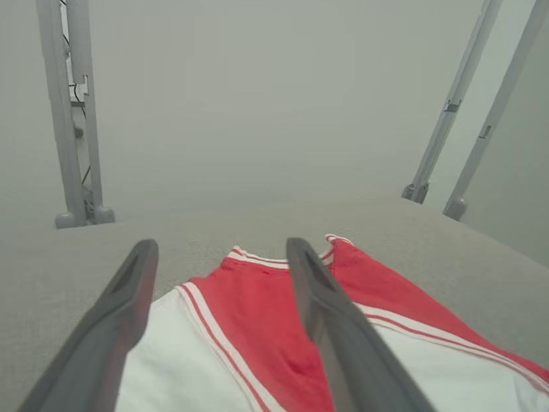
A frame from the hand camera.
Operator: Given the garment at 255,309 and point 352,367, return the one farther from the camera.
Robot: the garment at 255,309
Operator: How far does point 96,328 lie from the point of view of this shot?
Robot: 0.066 meters
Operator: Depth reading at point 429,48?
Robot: 0.885 meters
